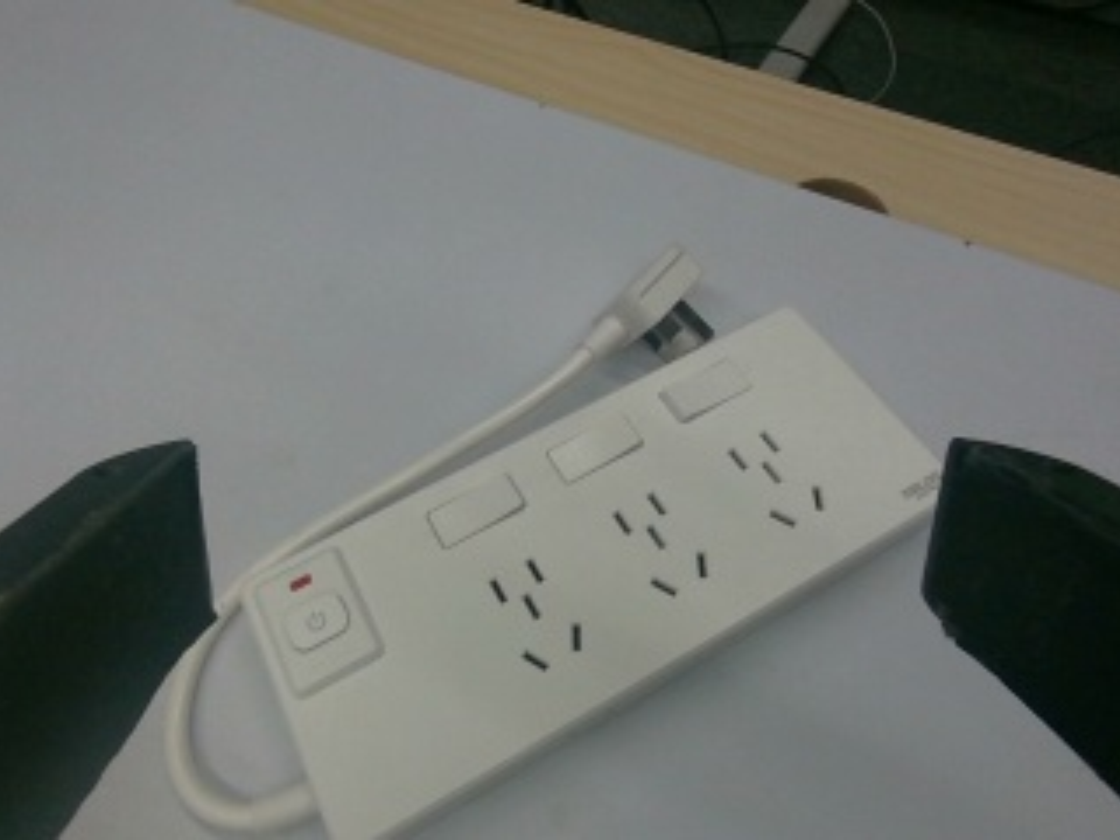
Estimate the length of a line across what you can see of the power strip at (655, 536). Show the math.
Actual span ≈ 20.9 cm
Edges: (290, 719), (894, 417)
Span in pixels = √((894 - 290)² + (719 - 417)²) = 675 px
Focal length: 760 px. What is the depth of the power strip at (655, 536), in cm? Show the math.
Depth = focal length × actual span / span in pixels = 760 × 20.9 / 675 = 23.5 cm
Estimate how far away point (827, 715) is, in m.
0.23
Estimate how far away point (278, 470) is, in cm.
28.2
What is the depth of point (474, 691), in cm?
21.5
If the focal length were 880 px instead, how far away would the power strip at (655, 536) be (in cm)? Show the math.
Depth = focal length × actual span / span in pixels = 880 × 20.9 / 675 = 27.2 cm
